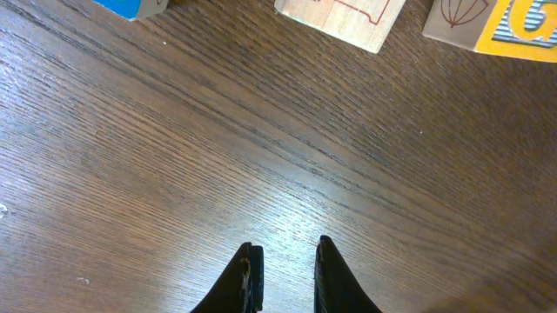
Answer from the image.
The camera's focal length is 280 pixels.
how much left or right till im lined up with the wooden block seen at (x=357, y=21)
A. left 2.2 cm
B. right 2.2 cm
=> B.
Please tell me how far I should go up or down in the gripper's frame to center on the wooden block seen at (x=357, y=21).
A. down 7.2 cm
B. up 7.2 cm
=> B.
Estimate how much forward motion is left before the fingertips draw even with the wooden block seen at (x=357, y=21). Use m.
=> 0.015 m.
